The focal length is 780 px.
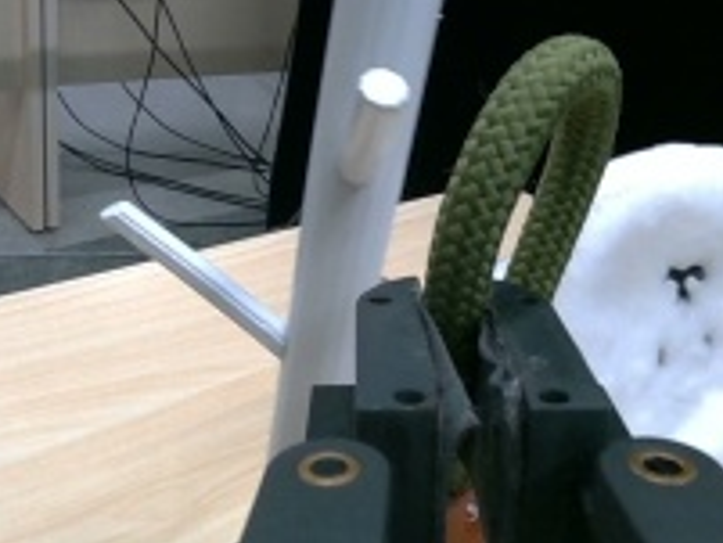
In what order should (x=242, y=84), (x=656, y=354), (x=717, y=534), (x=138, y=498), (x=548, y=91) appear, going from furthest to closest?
(x=242, y=84) → (x=138, y=498) → (x=656, y=354) → (x=548, y=91) → (x=717, y=534)

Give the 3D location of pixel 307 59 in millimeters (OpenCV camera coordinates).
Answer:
(-97, -387, 1438)

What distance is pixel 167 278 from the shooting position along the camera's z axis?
1.524ft

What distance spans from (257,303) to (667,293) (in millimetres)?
157

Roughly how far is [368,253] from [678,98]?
1.049 m

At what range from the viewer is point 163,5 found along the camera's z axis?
1.618m

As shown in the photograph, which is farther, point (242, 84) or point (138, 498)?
point (242, 84)

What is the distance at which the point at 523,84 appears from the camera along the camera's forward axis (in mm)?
93

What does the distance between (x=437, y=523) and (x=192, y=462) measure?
27.8 centimetres

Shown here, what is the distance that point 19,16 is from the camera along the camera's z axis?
4.812 feet

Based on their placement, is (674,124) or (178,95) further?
(178,95)

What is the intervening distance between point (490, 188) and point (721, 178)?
0.677ft

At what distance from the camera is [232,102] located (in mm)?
1821

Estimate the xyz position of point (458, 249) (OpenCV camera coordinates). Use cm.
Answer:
(1.2, -0.3, 10.0)

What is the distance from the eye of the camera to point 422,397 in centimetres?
8.1

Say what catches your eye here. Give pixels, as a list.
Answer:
- peg (372,127)

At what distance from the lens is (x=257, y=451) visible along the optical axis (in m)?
0.352

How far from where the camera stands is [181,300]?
1.466 ft
